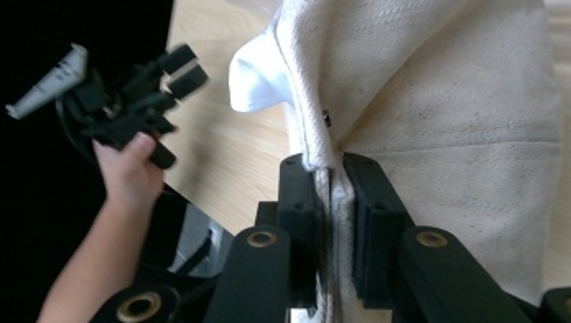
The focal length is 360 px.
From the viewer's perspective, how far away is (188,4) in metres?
0.545

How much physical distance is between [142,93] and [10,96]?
812 millimetres

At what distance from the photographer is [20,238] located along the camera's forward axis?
1.061 meters

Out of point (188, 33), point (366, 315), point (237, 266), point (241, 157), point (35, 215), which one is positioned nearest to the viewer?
point (237, 266)

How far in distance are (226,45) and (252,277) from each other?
438 millimetres

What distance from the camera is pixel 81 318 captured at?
0.443 metres

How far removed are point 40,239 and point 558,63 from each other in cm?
129.9

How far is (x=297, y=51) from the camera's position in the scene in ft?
0.300

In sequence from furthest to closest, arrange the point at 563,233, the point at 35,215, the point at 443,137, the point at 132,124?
the point at 35,215 > the point at 132,124 > the point at 563,233 > the point at 443,137

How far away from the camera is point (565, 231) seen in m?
0.189

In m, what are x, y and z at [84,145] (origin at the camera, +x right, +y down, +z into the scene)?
(-0.211, -0.017, 0.381)

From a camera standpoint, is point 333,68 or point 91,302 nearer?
point 333,68

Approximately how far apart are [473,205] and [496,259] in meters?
0.028

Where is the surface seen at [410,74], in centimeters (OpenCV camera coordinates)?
(5.2, -3.6, 14.8)

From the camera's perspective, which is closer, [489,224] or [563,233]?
[489,224]

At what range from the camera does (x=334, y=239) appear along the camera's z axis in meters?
0.086

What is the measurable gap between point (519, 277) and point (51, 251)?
50.71 inches

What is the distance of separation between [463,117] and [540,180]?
0.137ft

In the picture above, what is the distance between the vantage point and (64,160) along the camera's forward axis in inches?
42.57

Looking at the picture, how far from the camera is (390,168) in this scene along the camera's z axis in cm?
15.6

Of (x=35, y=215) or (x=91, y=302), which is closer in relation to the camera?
(x=91, y=302)

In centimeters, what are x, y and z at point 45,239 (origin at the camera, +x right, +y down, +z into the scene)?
(-72.9, 23.7, 110.1)

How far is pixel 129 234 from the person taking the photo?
1.473 feet
